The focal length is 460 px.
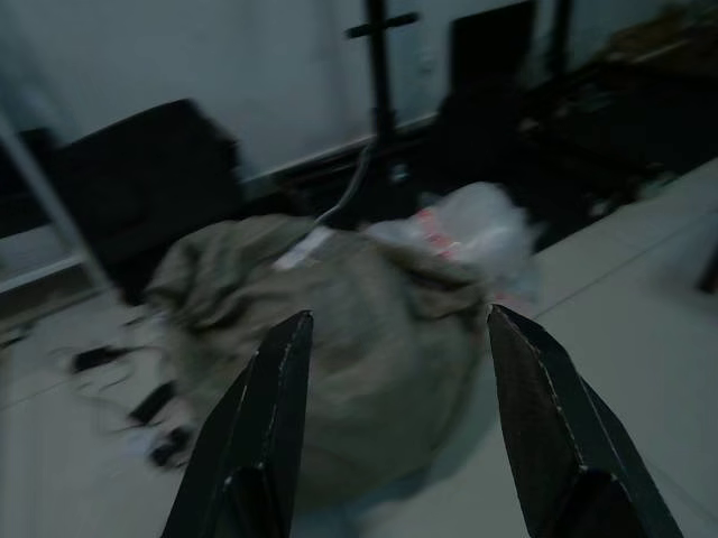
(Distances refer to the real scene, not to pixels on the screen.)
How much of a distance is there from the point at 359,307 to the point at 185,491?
2.070 feet

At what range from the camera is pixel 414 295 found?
780mm

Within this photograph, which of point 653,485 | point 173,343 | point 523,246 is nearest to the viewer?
point 653,485

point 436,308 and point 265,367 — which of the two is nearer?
point 265,367

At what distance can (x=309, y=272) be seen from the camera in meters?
0.735

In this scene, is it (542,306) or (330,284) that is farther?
(542,306)

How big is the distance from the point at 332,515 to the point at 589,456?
2.980 ft

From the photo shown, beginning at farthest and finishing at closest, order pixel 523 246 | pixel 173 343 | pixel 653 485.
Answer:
pixel 523 246 > pixel 173 343 > pixel 653 485

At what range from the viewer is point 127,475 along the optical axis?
959 mm

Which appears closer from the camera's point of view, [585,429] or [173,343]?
[585,429]

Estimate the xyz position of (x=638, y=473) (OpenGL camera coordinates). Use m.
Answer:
(0.040, -0.030, -0.066)

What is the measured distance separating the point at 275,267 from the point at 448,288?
11.97 inches

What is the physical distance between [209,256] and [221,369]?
18.8 cm

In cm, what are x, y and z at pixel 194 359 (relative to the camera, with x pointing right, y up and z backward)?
(-25.8, -13.8, -70.4)

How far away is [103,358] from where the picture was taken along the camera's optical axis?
1230 mm

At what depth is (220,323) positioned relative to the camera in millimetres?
740

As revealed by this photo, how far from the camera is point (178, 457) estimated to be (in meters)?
0.969

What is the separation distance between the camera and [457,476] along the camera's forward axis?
0.875 meters

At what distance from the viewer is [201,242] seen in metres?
0.766

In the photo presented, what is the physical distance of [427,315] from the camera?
76.2 cm

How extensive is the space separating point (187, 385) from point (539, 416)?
0.687 m

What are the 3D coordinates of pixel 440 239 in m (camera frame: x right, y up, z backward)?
(0.187, 0.073, -1.097)

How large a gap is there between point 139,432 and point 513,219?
3.258 ft
